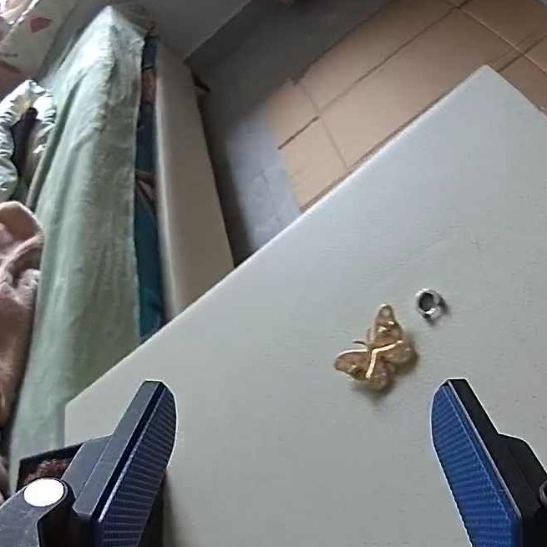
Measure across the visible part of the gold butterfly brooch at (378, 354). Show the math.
Actual size ≈ 3.4 cm
Edges: (356, 381), (402, 328)
Size in the image = sqrt((402 - 356)^2 + (381 - 328)^2) = 70 px
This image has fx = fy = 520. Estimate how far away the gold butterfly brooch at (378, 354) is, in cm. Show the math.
Depth = focal length * actual size / size in the image = 520 * 3.4 / 70 = 25.3 cm
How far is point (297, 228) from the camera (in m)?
0.33
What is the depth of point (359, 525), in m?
0.21
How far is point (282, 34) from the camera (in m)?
1.49
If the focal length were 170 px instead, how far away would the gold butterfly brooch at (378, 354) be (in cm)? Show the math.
Depth = focal length * actual size / size in the image = 170 * 3.4 / 70 = 8.3 cm
